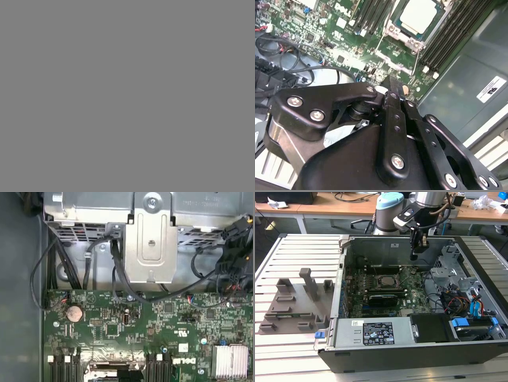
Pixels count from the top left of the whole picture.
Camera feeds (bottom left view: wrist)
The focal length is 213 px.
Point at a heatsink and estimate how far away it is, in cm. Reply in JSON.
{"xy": [230, 359], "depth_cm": 28.4}
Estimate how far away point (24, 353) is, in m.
0.217
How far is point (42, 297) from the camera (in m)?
0.272
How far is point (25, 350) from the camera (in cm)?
22.0
